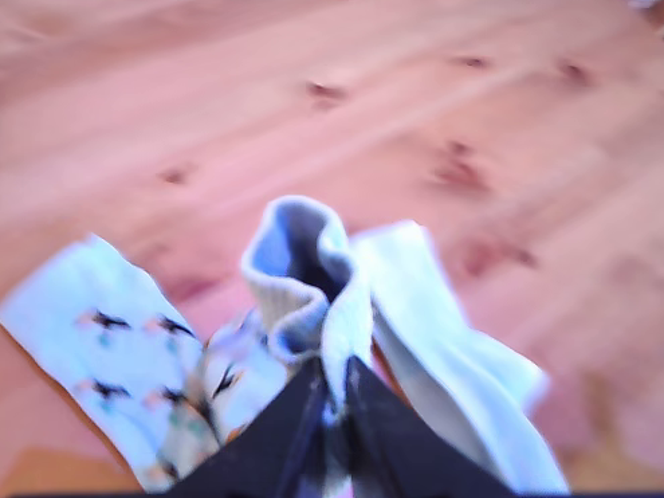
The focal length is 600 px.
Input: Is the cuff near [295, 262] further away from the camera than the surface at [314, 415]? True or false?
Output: True
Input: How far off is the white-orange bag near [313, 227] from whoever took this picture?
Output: I don't see the white-orange bag anywhere in the frame.
